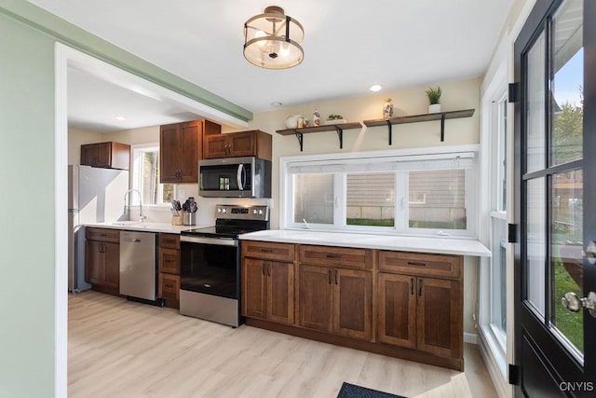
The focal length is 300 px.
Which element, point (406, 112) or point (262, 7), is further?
point (406, 112)

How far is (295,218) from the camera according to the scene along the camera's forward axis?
11.8 ft

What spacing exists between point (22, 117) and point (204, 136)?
84.5 inches

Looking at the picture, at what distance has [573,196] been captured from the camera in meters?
1.04

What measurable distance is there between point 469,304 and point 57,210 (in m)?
3.28

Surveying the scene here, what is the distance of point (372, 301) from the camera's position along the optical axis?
8.13ft

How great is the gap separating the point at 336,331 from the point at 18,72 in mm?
2814

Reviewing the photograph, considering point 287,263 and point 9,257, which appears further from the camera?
point 287,263

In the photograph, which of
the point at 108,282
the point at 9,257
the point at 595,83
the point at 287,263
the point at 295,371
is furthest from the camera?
the point at 108,282

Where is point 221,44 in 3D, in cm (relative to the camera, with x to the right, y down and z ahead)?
(-55, -111, 213)

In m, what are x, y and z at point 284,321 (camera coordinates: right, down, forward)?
(-0.13, 1.16, 2.83)

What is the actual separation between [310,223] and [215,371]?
1795mm

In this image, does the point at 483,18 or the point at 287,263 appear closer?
the point at 483,18

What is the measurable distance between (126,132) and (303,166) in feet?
10.3

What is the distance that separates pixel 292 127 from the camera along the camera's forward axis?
10.9 ft

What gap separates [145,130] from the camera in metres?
4.58

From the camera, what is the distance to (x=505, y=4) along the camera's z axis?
1686 millimetres

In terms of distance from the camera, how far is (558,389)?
3.51 feet

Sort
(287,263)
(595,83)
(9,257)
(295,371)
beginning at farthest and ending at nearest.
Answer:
(287,263) → (295,371) → (9,257) → (595,83)

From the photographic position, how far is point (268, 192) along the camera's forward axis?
3.60 m

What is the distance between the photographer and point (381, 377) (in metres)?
2.17

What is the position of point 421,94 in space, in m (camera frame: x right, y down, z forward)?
(1.20, -1.02, 2.90)

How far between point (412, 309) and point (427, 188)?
1.21 m
